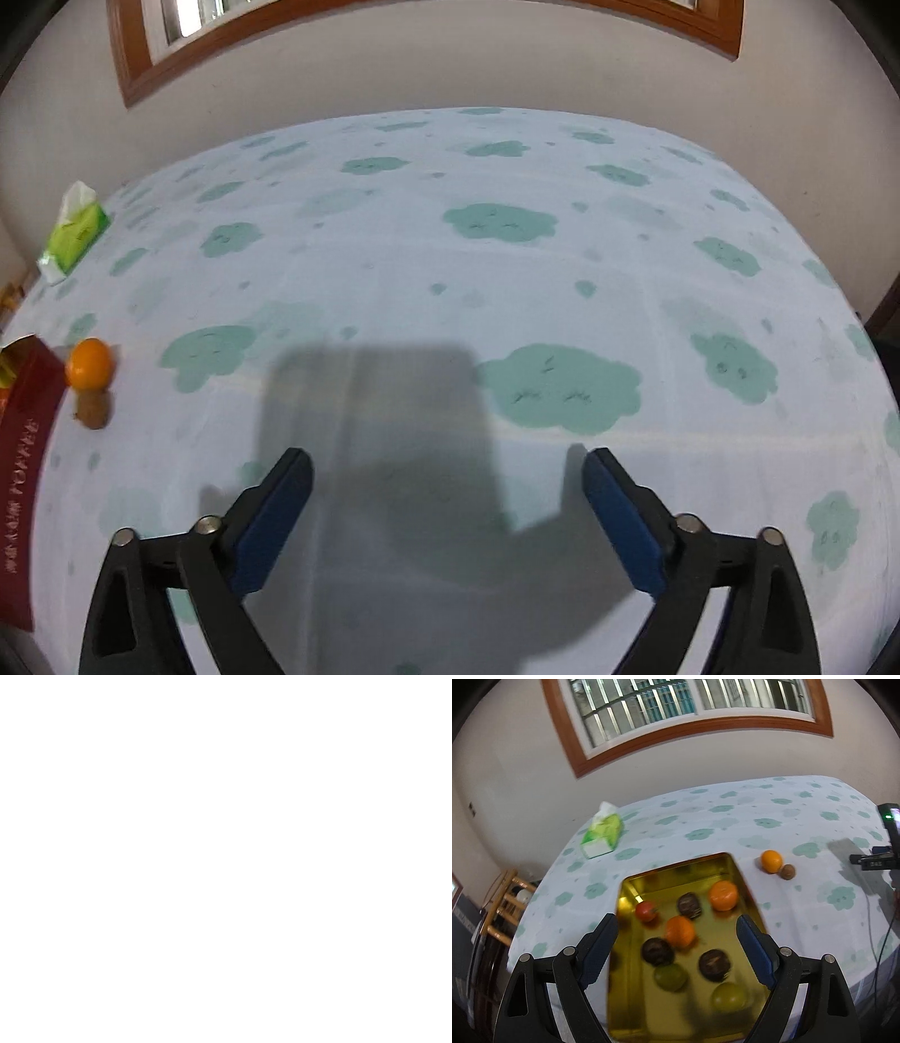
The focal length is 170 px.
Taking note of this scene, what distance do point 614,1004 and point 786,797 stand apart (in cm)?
61.6

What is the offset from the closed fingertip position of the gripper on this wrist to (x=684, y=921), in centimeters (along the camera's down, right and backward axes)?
(2.9, 0.9, -7.1)

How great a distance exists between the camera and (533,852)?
3.933 ft

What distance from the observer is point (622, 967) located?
18.6cm

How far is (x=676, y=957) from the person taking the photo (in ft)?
0.66

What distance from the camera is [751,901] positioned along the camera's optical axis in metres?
0.19

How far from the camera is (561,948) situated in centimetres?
24.7

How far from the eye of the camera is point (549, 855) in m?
1.21

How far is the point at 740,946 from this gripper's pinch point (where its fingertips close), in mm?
116

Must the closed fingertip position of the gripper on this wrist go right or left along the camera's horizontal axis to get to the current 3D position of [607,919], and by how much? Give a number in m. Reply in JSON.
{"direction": "left", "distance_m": 0.045}

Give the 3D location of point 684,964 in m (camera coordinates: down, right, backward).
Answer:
(0.120, 0.009, -0.191)

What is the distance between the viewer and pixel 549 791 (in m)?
0.81

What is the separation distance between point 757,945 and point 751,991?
0.12 metres

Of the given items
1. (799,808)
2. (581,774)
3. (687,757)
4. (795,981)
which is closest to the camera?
(795,981)

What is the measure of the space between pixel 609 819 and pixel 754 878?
0.41 meters

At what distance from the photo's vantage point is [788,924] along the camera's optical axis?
0.19 meters

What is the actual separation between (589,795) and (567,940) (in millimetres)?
883

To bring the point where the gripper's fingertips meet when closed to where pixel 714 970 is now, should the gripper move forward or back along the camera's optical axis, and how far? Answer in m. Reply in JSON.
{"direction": "forward", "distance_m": 0.026}

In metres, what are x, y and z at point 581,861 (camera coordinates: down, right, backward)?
(-0.023, -0.281, -0.453)

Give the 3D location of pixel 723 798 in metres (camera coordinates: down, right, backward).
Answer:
(-0.222, 0.147, -0.495)

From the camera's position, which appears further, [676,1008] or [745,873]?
[745,873]

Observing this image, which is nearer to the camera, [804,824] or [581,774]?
[804,824]

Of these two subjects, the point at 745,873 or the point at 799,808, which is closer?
the point at 745,873

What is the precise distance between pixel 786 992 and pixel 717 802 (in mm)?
508

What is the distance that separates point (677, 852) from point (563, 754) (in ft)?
3.14

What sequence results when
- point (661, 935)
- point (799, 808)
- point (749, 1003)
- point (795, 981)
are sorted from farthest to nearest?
point (799, 808)
point (661, 935)
point (749, 1003)
point (795, 981)

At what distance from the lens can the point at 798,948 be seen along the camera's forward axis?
15.8 centimetres
